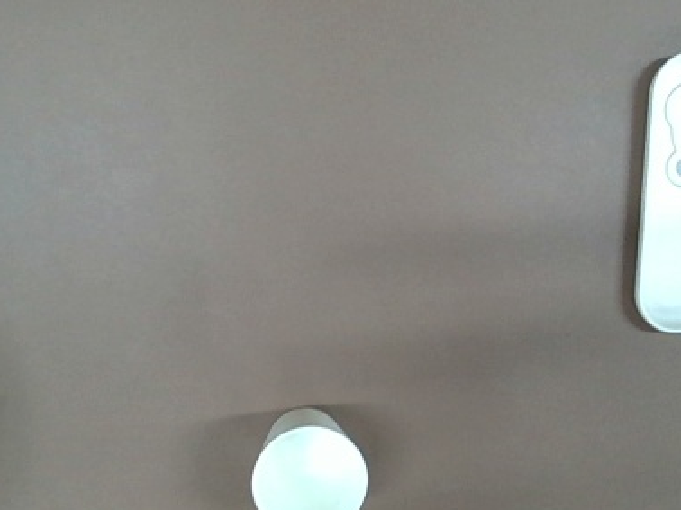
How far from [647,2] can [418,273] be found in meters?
0.28

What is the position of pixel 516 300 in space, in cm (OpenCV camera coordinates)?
(13.9, 3.6, 55.1)

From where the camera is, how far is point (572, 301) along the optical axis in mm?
557

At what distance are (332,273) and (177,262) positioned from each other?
0.12 meters

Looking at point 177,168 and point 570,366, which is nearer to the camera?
point 177,168

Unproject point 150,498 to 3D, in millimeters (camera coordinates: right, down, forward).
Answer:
(-146, 187, 527)

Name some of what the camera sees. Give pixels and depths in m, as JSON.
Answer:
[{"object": "cup", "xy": [310, 476], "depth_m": 0.450}]

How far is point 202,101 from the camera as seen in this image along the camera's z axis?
51.4 cm

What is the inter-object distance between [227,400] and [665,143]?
0.40 metres

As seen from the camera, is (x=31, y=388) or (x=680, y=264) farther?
(x=680, y=264)

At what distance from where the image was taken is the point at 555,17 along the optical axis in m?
0.54

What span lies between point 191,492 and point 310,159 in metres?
0.27

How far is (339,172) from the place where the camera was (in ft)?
1.74

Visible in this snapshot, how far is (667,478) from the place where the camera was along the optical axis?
577 mm

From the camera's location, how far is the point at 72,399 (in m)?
0.52

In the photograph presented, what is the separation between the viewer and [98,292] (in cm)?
51.4

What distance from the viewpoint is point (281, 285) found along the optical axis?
0.53 meters
